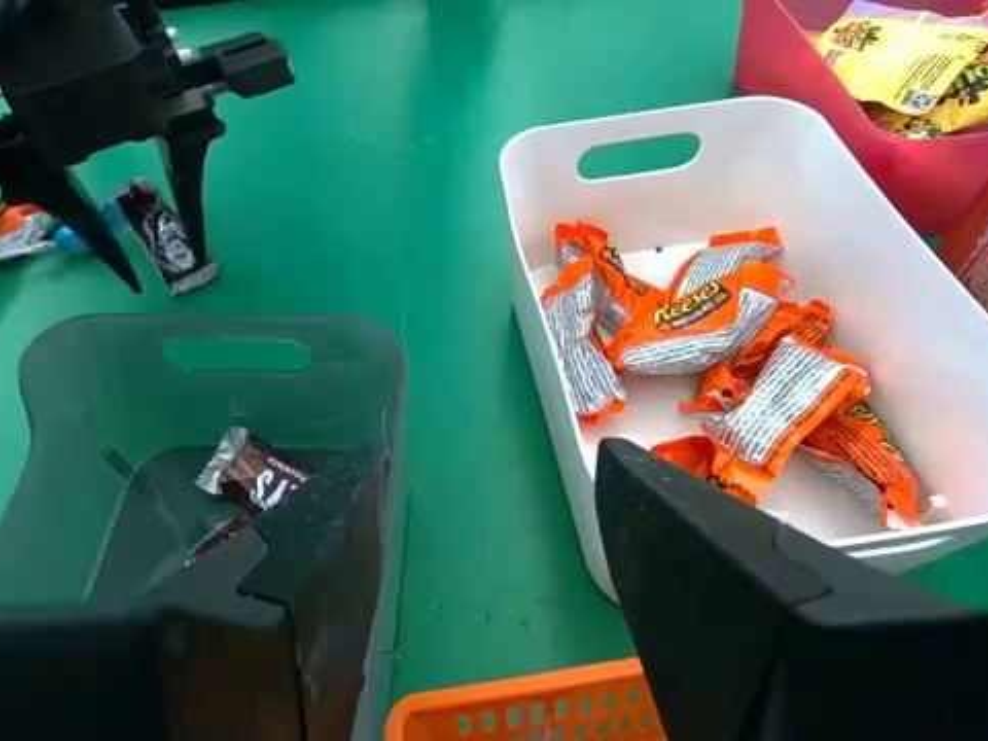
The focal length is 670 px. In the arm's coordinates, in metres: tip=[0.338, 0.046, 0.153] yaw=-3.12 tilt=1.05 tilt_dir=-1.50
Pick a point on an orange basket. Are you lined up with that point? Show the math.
Orange basket: pixel (579, 702)
Where the gripper would land if lowered vertically: (496, 708)
Gap right in the image: about 0.023 m
Gap up in the image: about -0.009 m
Image right, in the arm's axes = (cos(yaw), sin(yaw)) = (cos(-3.12), sin(-3.12)) = (-1.000, -0.022)
Image up, in the arm's axes = (-sin(yaw), cos(yaw)) = (0.022, -1.000)
Move = gap right * image right + gap up * image up = 0.023 * (-1.000, -0.022) + (-0.009) * (0.022, -1.000) = (-0.023, 0.008) m
Goal = tip + move = (0.338, 0.046) + (-0.023, 0.008) = (0.315, 0.054) m
Length of the move = sqrt((-0.023)^2 + 0.008^2) = 0.024 m
Lined up (within 0.02 m)? 0.024 >= 0.02, so no
